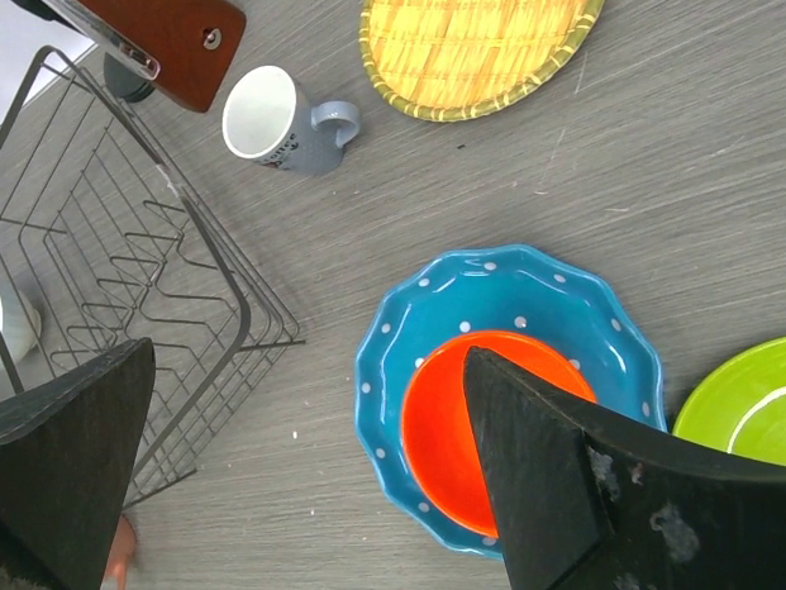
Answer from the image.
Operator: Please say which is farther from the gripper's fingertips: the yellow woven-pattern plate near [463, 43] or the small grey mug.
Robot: The yellow woven-pattern plate
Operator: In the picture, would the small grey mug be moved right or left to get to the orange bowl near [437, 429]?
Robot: Right
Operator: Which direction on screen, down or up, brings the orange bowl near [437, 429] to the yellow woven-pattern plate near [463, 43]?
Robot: Up
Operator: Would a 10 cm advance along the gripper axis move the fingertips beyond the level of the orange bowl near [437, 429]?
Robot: Yes
